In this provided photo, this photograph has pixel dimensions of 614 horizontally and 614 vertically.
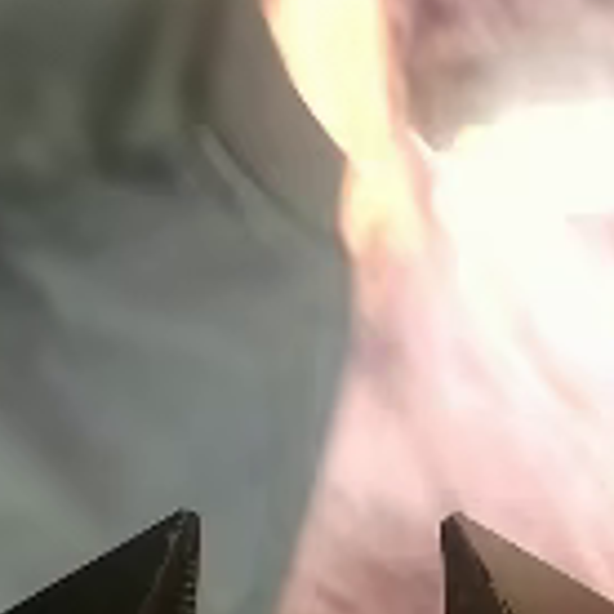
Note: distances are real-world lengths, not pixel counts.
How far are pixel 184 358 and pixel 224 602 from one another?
4.04 inches

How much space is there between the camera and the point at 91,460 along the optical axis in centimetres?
34.5

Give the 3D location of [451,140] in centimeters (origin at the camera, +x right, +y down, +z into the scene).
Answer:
(4.2, -4.8, 30.6)

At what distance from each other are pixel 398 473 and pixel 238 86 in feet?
0.47

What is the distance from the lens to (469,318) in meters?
0.33

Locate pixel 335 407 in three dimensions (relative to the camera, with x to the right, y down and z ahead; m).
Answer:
(0.010, 0.034, 0.340)

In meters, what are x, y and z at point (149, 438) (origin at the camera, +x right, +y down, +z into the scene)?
(-0.054, 0.045, 0.342)

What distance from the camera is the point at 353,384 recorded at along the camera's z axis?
0.34 m

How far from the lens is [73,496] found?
0.35 meters

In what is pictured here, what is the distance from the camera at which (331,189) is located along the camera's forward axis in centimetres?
30.9

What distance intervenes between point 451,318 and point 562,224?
0.04 metres

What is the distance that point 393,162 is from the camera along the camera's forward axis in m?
0.31

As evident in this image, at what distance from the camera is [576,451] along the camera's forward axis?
0.35 metres

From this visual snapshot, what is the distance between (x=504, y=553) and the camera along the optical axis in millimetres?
144

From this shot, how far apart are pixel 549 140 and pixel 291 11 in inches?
3.31

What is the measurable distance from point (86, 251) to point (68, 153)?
3.1cm

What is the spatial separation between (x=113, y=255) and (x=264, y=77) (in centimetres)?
7.1

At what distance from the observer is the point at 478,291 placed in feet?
1.07
